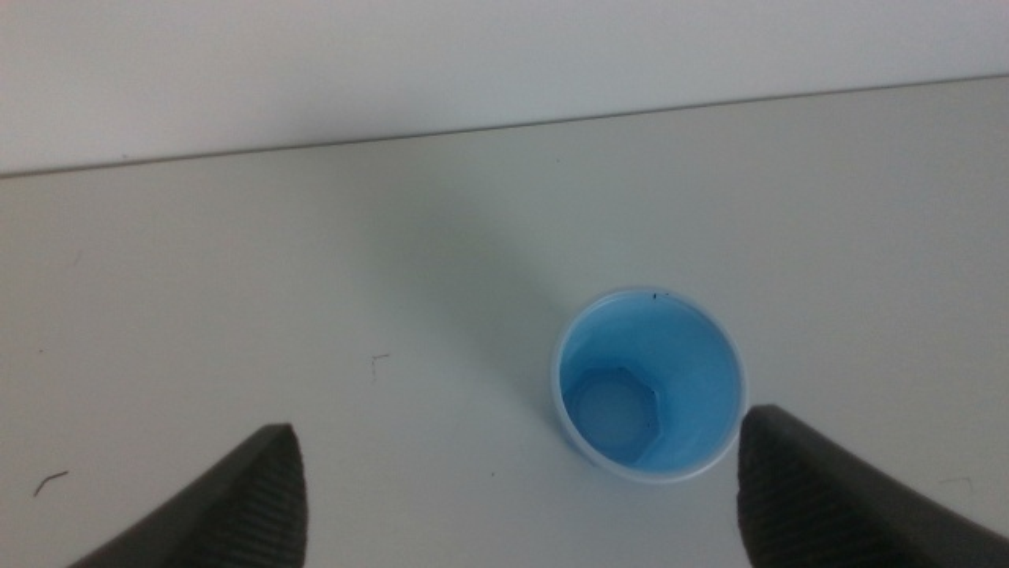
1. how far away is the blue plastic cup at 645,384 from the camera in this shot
33.6 cm
